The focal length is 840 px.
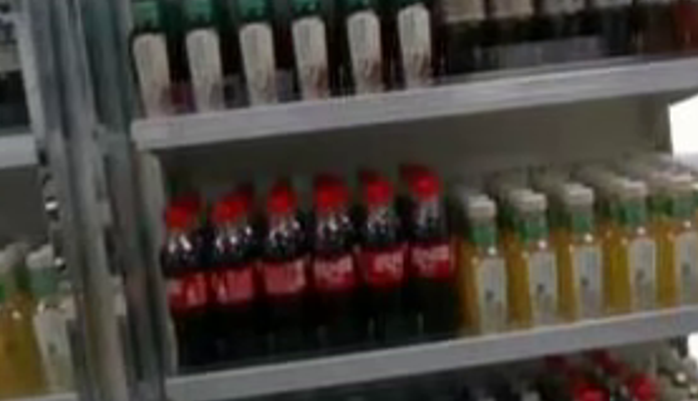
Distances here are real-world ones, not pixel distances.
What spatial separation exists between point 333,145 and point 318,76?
288 millimetres

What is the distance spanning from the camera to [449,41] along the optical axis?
48.00 inches

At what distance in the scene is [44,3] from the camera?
40.82 inches

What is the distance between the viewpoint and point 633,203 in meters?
1.193

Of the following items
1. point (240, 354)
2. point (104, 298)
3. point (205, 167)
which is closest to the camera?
point (104, 298)

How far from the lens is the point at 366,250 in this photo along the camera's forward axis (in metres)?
1.183

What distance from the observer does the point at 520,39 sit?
1.226m

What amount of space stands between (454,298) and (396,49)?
0.366 meters

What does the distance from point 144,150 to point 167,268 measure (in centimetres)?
16.4

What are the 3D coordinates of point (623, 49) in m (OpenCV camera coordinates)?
(0.399, -0.216, 1.235)

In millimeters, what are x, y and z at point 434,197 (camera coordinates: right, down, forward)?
(122, -1, 1193)

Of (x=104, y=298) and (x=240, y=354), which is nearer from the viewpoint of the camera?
(x=104, y=298)

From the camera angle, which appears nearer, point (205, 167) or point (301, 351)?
point (301, 351)

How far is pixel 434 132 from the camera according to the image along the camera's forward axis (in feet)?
4.909

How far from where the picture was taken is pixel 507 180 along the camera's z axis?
1403 mm

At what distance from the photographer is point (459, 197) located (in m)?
1.250

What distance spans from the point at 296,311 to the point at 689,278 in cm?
57.5

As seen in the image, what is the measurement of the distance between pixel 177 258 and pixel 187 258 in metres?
0.014

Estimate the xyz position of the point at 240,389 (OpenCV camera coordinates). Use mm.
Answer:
(-153, 267, 1163)

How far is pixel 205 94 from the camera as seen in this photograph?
120.0cm

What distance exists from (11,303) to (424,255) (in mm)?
583

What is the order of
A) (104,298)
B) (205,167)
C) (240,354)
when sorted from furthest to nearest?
1. (205,167)
2. (240,354)
3. (104,298)
